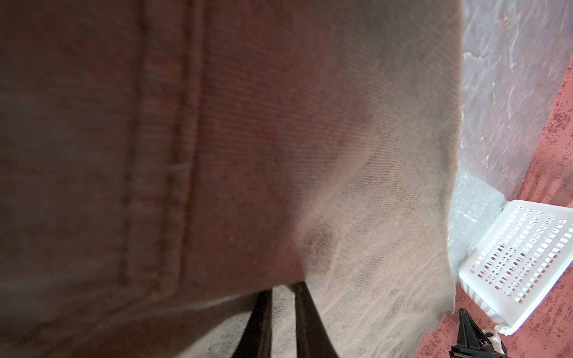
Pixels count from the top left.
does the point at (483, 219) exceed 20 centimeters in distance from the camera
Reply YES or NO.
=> YES
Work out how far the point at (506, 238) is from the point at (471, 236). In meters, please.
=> 0.103 meters or so.
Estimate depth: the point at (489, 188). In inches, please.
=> I'd estimate 11.4 inches.
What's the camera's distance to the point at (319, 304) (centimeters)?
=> 12.0 centimeters.
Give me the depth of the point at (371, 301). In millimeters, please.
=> Roughly 168 millimeters from the viewpoint.
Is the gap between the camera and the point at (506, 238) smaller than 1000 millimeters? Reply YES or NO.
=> YES
